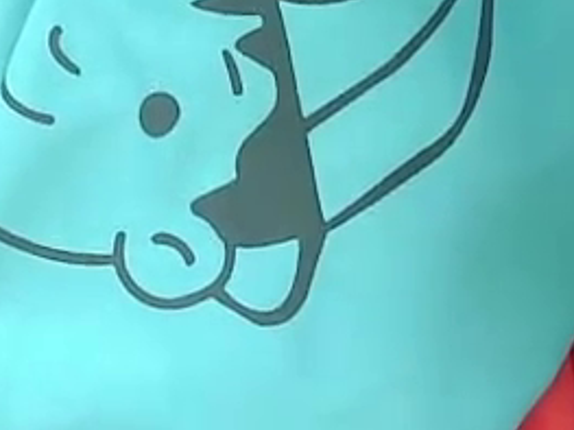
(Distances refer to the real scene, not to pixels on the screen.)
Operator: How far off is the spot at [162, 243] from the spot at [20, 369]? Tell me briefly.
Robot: I'd say 4.3 centimeters.
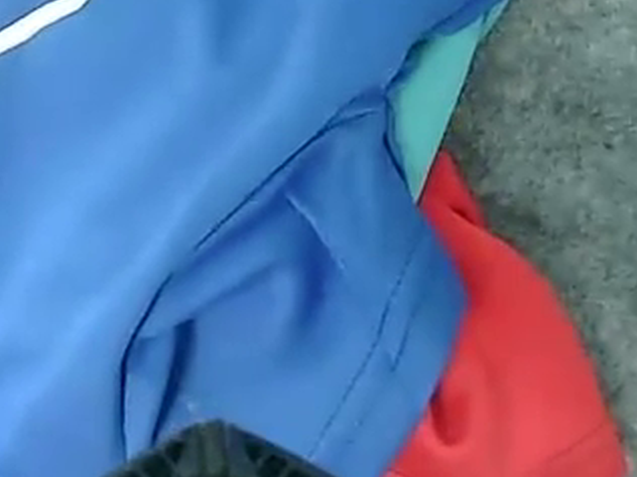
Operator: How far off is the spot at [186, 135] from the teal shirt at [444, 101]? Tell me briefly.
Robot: I'd say 6.2 centimeters.
